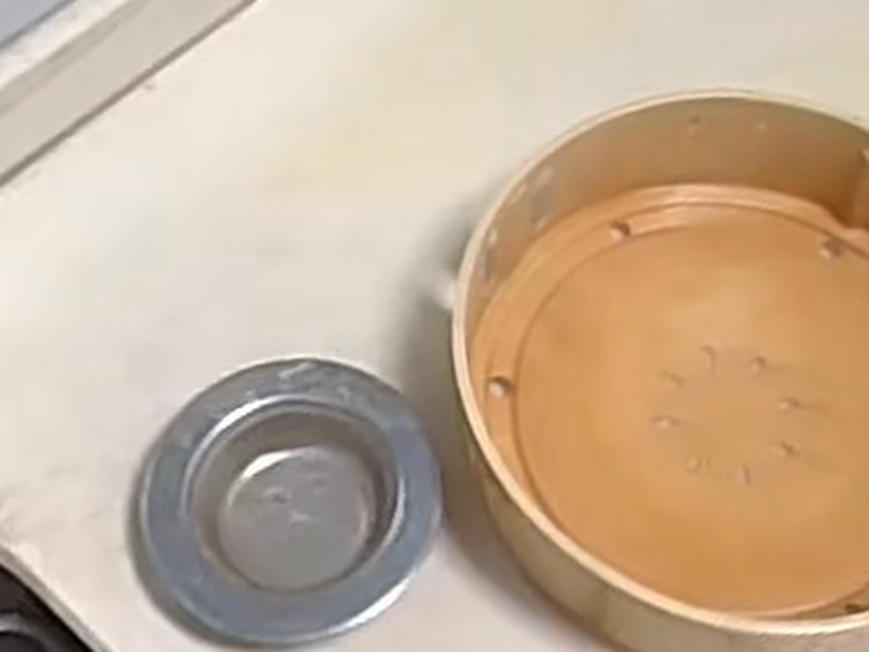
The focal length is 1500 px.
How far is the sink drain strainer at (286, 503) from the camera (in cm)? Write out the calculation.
Edge pixels: (128, 505), (441, 505)
Actual size ≈ 11.6 cm
Size in the image = 441 − 128 = 313 px
Distance = focal length × actual size ÷ size in the image = 1500 × 11.6 ÷ 313 = 55.6 cm
